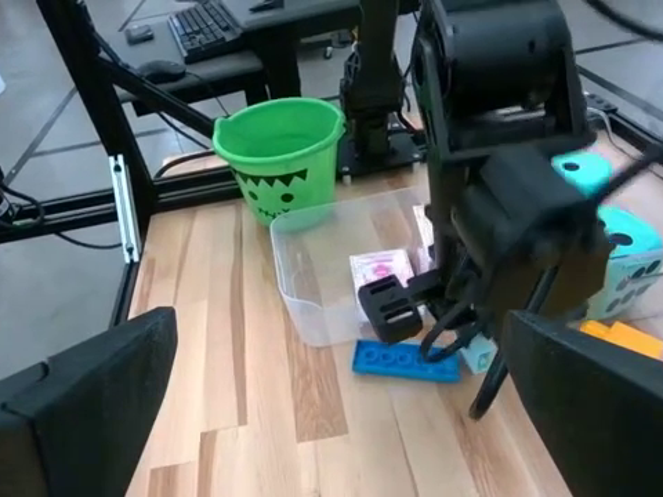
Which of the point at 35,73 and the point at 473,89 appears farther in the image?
the point at 35,73

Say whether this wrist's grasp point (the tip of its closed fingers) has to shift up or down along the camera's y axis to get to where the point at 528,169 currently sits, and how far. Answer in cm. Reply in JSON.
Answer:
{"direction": "up", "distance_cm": 5.8}

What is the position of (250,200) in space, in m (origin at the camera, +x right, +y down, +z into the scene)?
(-0.107, -0.062, 0.581)

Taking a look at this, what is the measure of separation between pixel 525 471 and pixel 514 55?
30.7cm

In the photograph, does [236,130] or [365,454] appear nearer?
[365,454]

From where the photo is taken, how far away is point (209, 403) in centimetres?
42.8

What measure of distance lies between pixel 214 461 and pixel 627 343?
14.73 inches

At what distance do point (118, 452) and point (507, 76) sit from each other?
0.801 ft

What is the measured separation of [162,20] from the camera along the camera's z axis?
4.443 feet

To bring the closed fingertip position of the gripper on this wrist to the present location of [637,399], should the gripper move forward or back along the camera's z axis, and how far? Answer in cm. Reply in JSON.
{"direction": "back", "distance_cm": 3.7}

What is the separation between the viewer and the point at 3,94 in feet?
12.336

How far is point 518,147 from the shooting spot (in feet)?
0.801

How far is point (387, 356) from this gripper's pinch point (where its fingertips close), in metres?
0.348

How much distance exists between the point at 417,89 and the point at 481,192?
0.254 ft

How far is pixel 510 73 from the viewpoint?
0.241 meters

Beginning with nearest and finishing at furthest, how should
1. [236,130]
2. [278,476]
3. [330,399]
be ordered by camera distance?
[278,476] → [330,399] → [236,130]

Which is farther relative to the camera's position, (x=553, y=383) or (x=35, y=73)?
(x=35, y=73)

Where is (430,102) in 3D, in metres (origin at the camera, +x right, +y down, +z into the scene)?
(0.054, -0.081, 0.252)

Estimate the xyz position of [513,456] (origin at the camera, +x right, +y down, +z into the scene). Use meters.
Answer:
(0.146, 0.168, 0.371)

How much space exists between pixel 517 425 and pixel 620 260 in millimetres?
165

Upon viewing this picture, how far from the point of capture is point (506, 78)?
9.50 inches

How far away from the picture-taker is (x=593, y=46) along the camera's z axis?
331.1cm

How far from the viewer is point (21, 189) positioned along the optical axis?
2.460 metres

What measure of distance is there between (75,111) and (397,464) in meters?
3.751

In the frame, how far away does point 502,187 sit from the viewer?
23.3 cm

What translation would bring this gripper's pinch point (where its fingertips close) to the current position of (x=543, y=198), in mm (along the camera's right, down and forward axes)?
(93, -42, 100)

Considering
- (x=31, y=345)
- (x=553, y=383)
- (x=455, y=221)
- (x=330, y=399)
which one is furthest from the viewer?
(x=31, y=345)
